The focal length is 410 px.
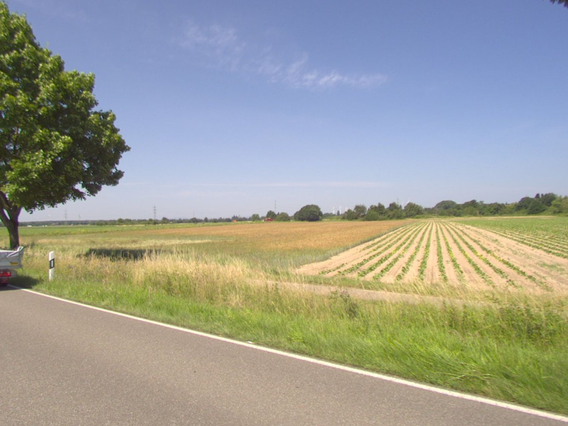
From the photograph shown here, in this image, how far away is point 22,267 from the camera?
8971mm

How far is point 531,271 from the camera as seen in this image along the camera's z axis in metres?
19.9

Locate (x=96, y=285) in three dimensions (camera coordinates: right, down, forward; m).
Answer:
(-5.15, 1.94, 10.72)

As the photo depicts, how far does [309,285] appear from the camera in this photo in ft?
48.0

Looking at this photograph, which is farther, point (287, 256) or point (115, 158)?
point (287, 256)

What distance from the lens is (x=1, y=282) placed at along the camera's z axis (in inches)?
346

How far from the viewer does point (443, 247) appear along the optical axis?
118ft

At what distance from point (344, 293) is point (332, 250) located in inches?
670

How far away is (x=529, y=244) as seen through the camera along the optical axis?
3531cm

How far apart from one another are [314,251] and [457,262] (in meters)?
8.44

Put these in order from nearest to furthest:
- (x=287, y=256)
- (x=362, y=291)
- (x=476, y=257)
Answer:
(x=362, y=291) < (x=287, y=256) < (x=476, y=257)

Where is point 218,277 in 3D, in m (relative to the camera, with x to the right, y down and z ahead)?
(-1.52, 1.45, 9.22)

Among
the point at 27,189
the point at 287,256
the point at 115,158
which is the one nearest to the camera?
the point at 27,189

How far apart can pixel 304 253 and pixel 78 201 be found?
1411 centimetres

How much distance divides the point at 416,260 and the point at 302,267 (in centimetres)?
812

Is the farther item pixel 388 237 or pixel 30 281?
pixel 388 237

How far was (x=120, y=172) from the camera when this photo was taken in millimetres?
22311

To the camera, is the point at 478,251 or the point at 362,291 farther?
the point at 478,251

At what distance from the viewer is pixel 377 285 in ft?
45.0

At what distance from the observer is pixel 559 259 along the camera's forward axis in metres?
25.0

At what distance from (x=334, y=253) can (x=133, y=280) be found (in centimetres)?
1963

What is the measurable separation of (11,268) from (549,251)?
31440 millimetres

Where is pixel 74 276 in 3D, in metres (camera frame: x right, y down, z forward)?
(-5.69, 1.66, 10.56)
